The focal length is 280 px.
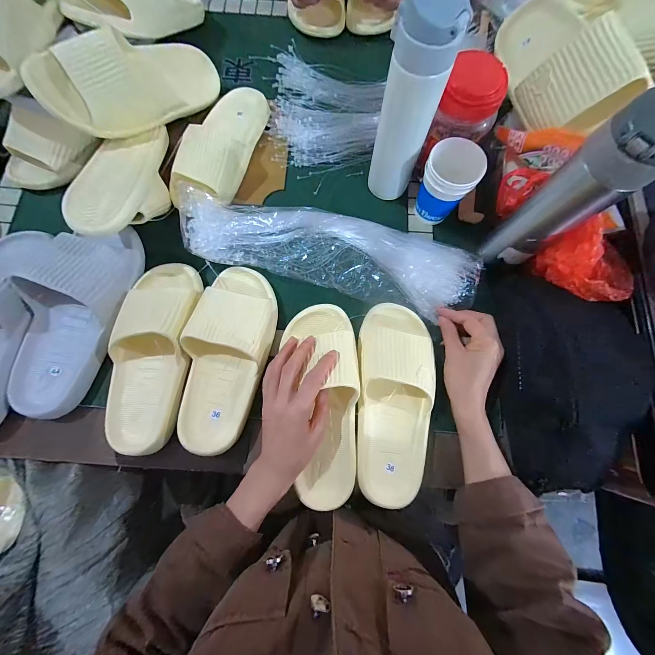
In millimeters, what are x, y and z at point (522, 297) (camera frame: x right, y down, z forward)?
(244, -37, 351)

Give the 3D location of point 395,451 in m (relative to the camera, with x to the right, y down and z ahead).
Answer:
(0.085, 0.157, 0.356)

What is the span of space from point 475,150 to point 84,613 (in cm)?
75.4

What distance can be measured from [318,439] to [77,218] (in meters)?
0.408

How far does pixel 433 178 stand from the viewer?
0.373m

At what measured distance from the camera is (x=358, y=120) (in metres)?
0.462

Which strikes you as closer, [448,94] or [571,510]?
[448,94]

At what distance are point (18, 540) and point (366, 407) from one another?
1.564 feet

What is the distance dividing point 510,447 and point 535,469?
3.3cm

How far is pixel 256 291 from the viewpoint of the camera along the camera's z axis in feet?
1.304

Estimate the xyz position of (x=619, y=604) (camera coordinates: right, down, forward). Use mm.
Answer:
(650, 616, 627)

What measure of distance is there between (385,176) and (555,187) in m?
0.205

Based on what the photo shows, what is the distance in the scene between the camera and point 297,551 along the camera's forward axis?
0.297 metres

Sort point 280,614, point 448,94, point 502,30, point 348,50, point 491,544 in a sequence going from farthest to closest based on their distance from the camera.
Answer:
point 348,50 > point 502,30 > point 448,94 > point 491,544 > point 280,614

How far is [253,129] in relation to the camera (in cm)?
47.0

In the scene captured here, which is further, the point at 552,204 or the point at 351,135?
the point at 351,135

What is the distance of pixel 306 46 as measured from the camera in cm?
52.7

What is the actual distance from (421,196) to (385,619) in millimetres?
483

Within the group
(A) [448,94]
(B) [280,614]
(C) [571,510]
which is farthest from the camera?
(C) [571,510]

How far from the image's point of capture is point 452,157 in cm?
36.1

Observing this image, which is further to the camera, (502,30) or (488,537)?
(502,30)

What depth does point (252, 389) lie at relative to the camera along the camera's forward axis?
36.8 cm

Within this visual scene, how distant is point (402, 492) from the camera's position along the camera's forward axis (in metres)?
0.343
